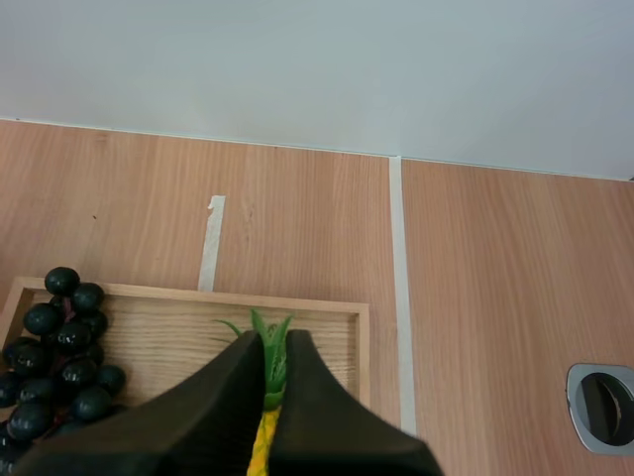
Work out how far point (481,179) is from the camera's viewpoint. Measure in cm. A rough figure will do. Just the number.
38
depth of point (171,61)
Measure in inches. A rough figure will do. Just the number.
11
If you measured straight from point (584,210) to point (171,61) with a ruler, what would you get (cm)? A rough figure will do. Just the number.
40
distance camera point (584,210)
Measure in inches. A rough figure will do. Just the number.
15
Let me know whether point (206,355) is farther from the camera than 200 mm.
yes
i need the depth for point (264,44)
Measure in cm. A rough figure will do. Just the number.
26
